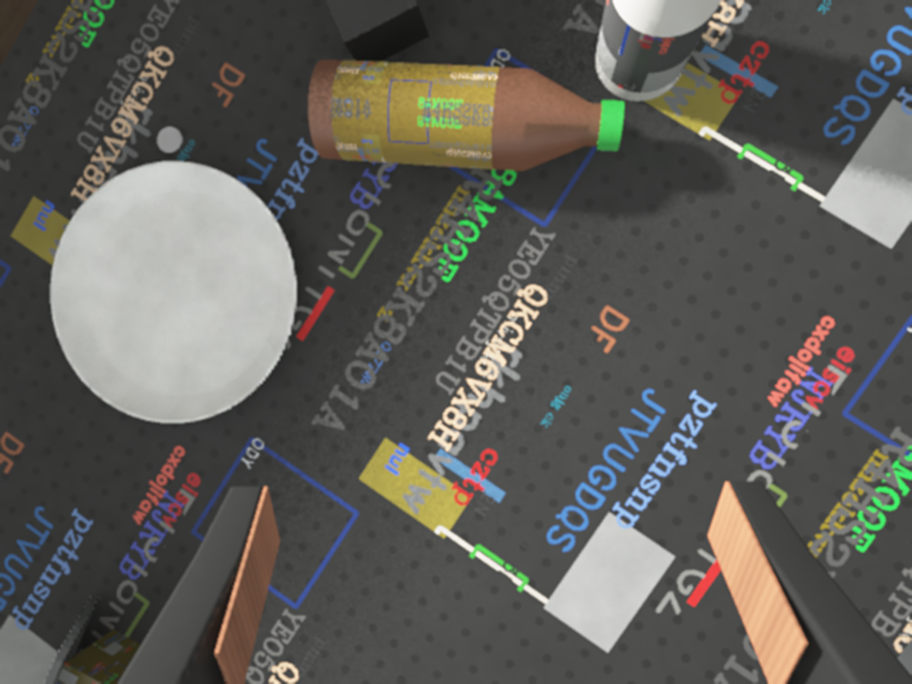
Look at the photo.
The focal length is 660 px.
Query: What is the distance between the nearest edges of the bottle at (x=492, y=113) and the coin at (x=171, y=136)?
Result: 12 cm
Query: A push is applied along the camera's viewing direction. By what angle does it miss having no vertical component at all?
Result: 83 degrees
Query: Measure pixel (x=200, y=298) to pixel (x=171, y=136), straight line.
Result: 12 cm
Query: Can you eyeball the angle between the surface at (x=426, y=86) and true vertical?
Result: 74 degrees
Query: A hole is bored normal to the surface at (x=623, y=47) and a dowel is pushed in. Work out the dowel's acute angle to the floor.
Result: 0 degrees
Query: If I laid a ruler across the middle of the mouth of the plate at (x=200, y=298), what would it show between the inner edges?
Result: 18 cm
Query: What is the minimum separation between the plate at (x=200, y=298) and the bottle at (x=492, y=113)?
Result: 5 cm
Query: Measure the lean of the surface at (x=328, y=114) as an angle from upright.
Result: 68 degrees
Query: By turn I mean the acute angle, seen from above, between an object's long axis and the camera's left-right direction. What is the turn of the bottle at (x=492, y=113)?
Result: 5 degrees
